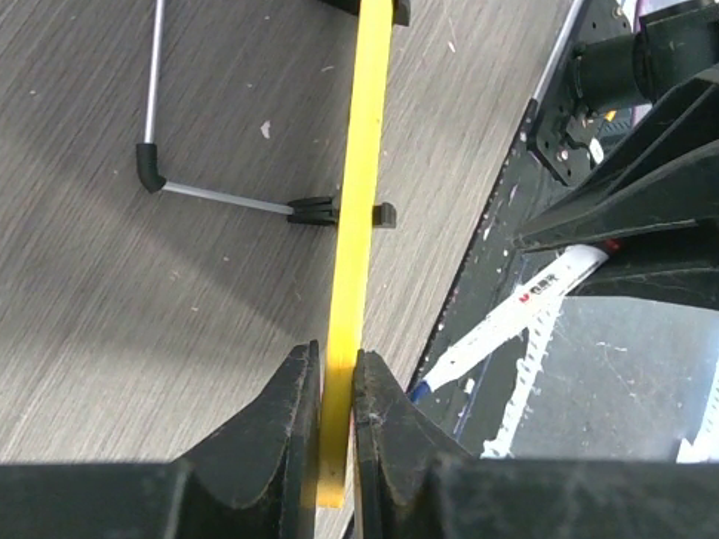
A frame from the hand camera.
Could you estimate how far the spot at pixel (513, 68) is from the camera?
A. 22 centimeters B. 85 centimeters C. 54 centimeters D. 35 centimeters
C. 54 centimeters
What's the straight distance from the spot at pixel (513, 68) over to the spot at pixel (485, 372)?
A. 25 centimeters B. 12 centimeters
A. 25 centimeters
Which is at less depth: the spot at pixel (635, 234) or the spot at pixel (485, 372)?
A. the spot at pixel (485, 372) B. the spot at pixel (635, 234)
B. the spot at pixel (635, 234)
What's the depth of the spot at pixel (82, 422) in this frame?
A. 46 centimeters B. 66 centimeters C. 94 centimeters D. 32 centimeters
D. 32 centimeters
